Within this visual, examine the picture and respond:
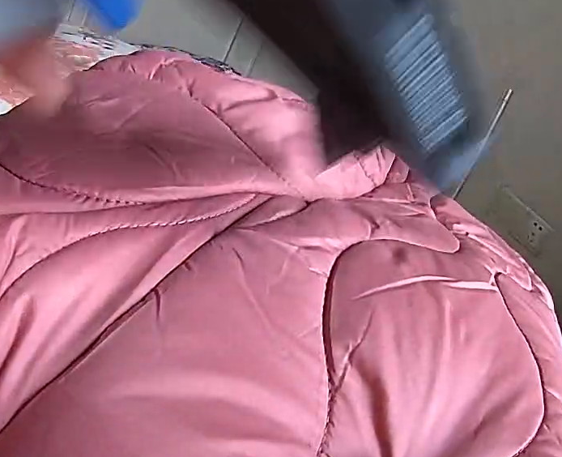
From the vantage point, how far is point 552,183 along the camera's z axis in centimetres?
113.1

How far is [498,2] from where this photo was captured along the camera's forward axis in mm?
1102

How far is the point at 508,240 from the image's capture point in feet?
3.908

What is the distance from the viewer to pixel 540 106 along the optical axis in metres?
1.111

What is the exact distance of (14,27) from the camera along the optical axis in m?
0.067

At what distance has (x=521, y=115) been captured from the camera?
3.725ft

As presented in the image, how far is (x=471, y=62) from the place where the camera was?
1.158 meters

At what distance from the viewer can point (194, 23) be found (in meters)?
1.372

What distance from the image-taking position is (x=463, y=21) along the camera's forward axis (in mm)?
1144
